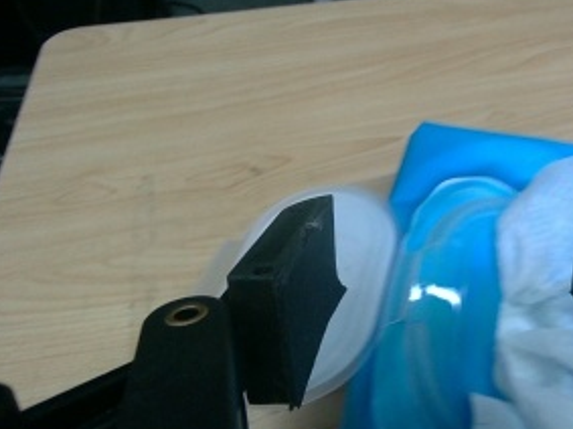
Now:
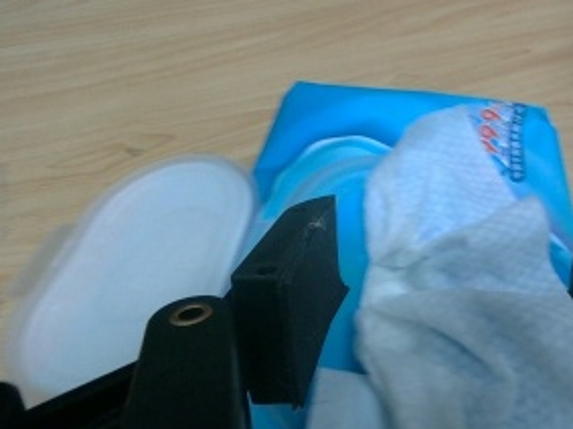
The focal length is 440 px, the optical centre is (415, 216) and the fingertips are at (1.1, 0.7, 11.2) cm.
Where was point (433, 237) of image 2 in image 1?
[557, 279]
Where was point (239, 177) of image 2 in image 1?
[378, 208]
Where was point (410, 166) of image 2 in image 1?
[536, 211]
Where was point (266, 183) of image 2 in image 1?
[404, 216]
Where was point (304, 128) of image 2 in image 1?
[434, 167]
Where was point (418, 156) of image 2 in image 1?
[543, 201]
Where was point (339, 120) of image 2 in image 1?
[465, 161]
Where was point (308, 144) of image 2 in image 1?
[439, 182]
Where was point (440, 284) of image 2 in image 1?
[566, 323]
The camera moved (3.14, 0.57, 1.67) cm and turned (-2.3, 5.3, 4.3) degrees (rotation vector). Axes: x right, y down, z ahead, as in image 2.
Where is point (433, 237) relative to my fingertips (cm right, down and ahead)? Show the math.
Match in image 1: (557, 279)
Lens distortion: small
Without the rotation = (557, 279) rotated by (2.3, -5.3, -4.3) degrees = (516, 251)
Shift in x = 516 − 433 = 83 px
Pixels from centre = 516 − 415 = 101 px
Depth = (focal length × move right − pixels from centre × move ahead) ÷ shift = (440 × 3.14 − 101 × 1.67) ÷ 83 = (1381.6 − 168.67) ÷ 83 = 1212.93 ÷ 83 = 14.6 cm
Right of the camera = (x − centre x) × depth ÷ focal length = (433 − 415) × 14.6 ÷ 440 = 0.6 cm
Down from the camera = (y − centre y) × depth ÷ focal length = (237 − 216) × 14.6 ÷ 440 = 0.7 cm
From the fingertips = (right, down, depth) − fingertips = (0.6, 0.7, 14.6) − (1.1, 0.7, 11.2) = (-0.5, 0.0, 3.4) cm
Between the fingers? no
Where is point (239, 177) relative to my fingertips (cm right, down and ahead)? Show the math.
Match in image 1: (378, 208)
Lens distortion: small
Without the rotation = (378, 208) rotated by (2.3, -5.3, -4.3) degrees = (335, 194)
Shift in x = 335 − 239 = 96 px
Pixels from centre = 335 − 415 = -80 px
Depth = (focal length × move right − pixels from centre × move ahead) ÷ shift = (440 × 3.14 − (-80) × 1.67) ÷ 96 = (1381.6 − (-133.6)) ÷ 96 = 1515.2 ÷ 96 = 15.8 cm
Right of the camera = (x − centre x) × depth ÷ focal length = (239 − 415) × 15.8 ÷ 440 = -6.3 cm
Down from the camera = (y − centre y) × depth ÷ focal length = (177 − 216) × 15.8 ÷ 440 = -1.4 cm
From the fingertips = (right, down, depth) − fingertips = (-6.3, -1.4, 15.8) − (1.1, 0.7, 11.2) = (-7.4, -2.1, 4.6) cm
Between the fingers? no
